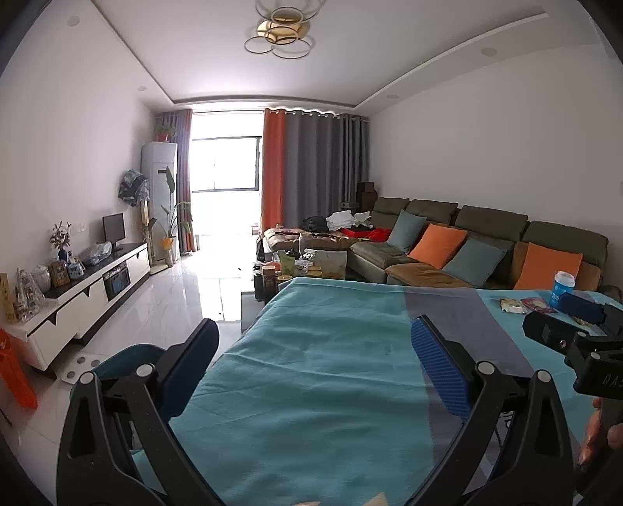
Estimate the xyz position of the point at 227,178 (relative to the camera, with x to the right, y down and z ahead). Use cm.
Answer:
(-137.6, -109.4, 337.1)

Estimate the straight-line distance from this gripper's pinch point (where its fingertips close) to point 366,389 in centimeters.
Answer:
12.3

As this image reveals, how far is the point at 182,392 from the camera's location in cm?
6.3

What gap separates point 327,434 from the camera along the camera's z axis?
14.4 centimetres

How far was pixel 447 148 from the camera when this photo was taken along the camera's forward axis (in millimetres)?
1981

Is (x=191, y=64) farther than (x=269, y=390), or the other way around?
(x=191, y=64)

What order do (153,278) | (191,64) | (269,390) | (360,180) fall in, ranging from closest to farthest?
(269,390) → (191,64) → (153,278) → (360,180)

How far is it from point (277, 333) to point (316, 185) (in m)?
3.405

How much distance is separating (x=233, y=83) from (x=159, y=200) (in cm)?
175.3

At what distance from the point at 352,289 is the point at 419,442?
0.294 meters

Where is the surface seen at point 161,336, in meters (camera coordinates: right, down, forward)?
(-1.037, 0.575, 1.265)

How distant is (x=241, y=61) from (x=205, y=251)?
8.723 feet

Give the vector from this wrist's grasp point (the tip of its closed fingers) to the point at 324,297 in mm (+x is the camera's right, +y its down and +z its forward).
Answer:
(12, 42, 257)

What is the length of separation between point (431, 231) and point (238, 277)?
191.6 cm

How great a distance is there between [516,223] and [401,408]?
1.670 m

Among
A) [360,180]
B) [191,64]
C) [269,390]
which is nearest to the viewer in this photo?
[269,390]

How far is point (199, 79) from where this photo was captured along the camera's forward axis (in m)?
2.046

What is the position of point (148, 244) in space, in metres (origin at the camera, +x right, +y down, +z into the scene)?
(-2.085, -0.070, 2.416)

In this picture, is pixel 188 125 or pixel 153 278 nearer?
pixel 153 278

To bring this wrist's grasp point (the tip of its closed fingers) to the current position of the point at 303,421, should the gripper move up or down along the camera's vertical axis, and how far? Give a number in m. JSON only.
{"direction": "down", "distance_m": 0.103}

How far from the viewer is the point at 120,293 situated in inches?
59.27

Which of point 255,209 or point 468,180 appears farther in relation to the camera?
point 255,209

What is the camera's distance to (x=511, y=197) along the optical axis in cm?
132.9

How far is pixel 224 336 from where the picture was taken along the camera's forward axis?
4.556 ft

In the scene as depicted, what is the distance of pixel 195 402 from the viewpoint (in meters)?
0.161

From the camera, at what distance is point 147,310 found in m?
1.556

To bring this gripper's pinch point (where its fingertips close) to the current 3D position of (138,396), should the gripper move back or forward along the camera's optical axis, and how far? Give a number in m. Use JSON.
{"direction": "back", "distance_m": 0.086}
